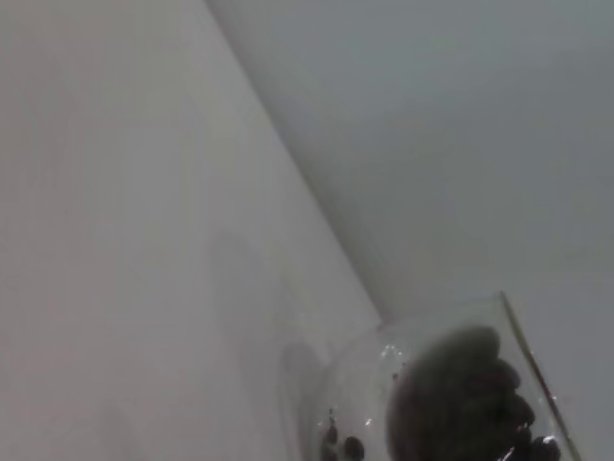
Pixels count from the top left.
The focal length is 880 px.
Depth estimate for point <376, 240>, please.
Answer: 52.8cm.
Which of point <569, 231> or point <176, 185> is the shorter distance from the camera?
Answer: Point <176, 185>.
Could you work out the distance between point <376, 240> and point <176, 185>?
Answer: 26.0cm.
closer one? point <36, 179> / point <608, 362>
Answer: Point <36, 179>.
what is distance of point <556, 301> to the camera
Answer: 54.4cm.
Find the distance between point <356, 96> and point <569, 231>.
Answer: 15.5cm.
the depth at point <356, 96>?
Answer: 49.3cm.
